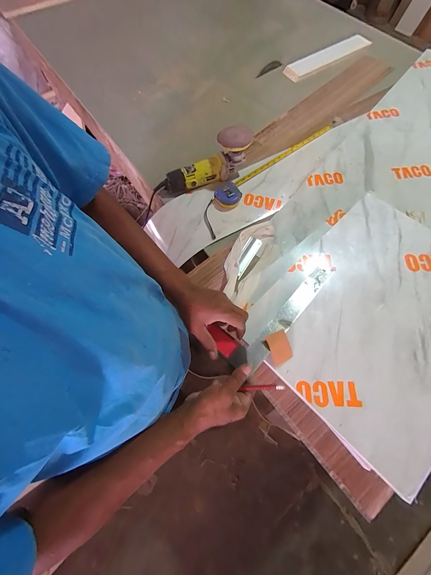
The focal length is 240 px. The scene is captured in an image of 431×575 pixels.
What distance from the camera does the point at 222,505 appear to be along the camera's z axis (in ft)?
3.716

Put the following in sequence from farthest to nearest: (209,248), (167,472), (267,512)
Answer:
(167,472)
(267,512)
(209,248)

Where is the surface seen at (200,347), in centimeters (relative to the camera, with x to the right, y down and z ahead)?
(-8.3, 34.1, 137.8)

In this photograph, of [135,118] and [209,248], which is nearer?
[209,248]

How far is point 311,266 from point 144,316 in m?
0.390

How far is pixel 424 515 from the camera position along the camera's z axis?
110.3 centimetres

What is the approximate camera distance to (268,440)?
1191 mm

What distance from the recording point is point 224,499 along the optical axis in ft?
3.729

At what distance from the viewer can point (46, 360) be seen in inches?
7.67

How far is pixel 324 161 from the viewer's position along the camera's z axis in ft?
2.554

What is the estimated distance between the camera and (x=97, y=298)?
24.9 cm

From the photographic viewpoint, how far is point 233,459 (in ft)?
3.868

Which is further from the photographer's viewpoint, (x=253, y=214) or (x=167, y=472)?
(x=167, y=472)

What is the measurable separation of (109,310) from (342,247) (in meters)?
0.524

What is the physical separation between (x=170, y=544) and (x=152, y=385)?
127.8cm

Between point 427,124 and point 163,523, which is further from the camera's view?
point 163,523

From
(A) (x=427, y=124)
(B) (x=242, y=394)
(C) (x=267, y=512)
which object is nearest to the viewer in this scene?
(B) (x=242, y=394)

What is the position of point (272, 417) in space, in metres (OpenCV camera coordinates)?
(0.271, 0.619, 1.151)

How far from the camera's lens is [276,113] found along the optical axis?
2.842 feet

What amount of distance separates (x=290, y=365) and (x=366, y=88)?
43.56 inches

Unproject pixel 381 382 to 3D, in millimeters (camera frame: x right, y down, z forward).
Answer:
(308, 176, 448)

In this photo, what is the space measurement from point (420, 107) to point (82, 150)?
1156 millimetres

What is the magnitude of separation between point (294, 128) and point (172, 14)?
3.700 ft
